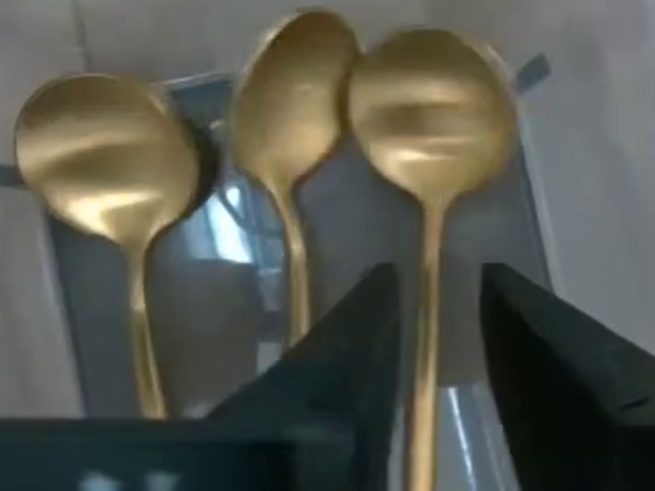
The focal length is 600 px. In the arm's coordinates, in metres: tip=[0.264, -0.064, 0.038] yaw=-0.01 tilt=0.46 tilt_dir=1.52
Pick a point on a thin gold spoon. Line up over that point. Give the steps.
Thin gold spoon: at (286, 102)
Going straight down, the gripper lands at: (439, 283)
Gap right in the picture ≈ -0.035 m
Gap up in the picture ≈ 0.041 m
Picture right, in the arm's axes = (cos(yaw), sin(yaw)) = (cos(-0.01), sin(-0.01)) = (1.000, -0.010)
Picture up, in the arm's axes = (-sin(yaw), cos(yaw)) = (0.010, 1.000)
Move = gap right × picture right + gap up × picture up = -0.035 × (1.000, -0.010) + 0.041 × (0.010, 1.000) = (-0.035, 0.041) m
Target = tip + move = (0.264, -0.064) + (-0.035, 0.041) = (0.229, -0.023) m
Length of the move = √((-0.035)² + 0.041²) = 0.054 m
Already lined up (within 0.02 m)? 0.054 ≥ 0.02, so no
